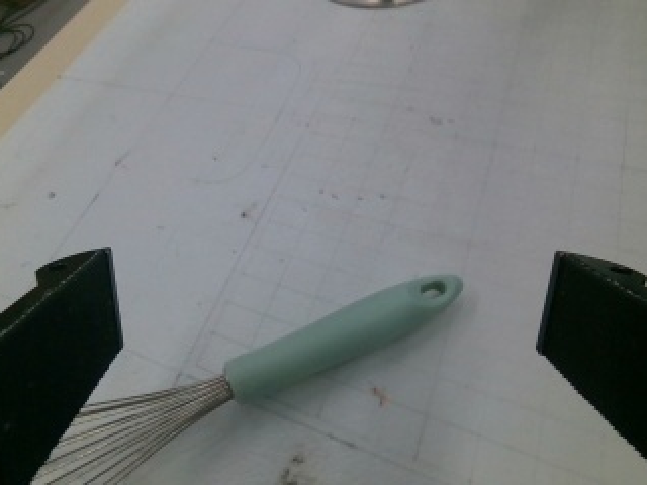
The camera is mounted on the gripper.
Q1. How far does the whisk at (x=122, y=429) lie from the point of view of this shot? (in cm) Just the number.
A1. 22.8

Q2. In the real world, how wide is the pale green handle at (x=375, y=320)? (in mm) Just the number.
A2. 24

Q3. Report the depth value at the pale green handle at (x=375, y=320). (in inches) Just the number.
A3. 8.4

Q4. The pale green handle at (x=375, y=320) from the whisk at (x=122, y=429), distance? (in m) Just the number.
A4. 0.143

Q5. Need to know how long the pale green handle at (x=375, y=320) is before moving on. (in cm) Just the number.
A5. 12.5

